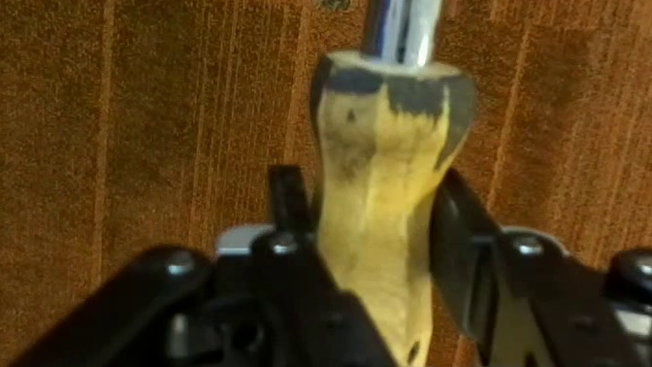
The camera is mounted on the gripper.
Prompt: I need to know which of pixel x=16, y=244 and the tan handle at x=392, y=183 is farther from the camera.
Response: pixel x=16, y=244

Prompt: Quick one: pixel x=648, y=178 nearer the lens than pixel x=79, y=137? Reply YES or NO.
Response: NO

Prompt: Now find how far pixel x=58, y=193 is from pixel x=505, y=40. I need it in centimetres.
Response: 71.2 centimeters

Prompt: What's the z-distance of pixel x=505, y=40 from the camera (centimetres)?
Response: 112.9 centimeters

